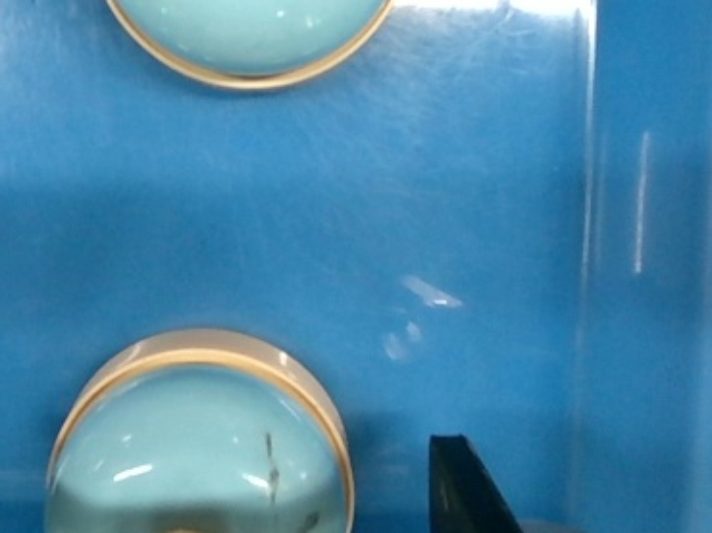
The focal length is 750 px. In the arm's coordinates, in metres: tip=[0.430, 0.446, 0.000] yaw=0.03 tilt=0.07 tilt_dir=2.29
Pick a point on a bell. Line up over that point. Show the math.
Bell: at (197, 456)
Spot straight below the gripper: (209, 451)
Error right in the picture ≈ 0.001 m
Error up in the picture ≈ 0.014 m
Picture right, in the arm's axes = (cos(yaw), sin(yaw)) = (cos(0.03), sin(0.03)) = (1.000, 0.030)
Picture up, in the arm's axes = (-sin(yaw), cos(yaw)) = (-0.030, 1.000)
Move = error right × picture right + error up × picture up = 0.001 × (1.000, 0.030) + 0.014 × (-0.030, 1.000) = (0.001, 0.014) m
Goal = tip + move = (0.430, 0.446) + (0.001, 0.014) = (0.431, 0.460) m
Distance to move = √(0.001² + 0.014²) = 0.014 m
Already lined up (within 0.02 m)? 0.014 < 0.02, so yes
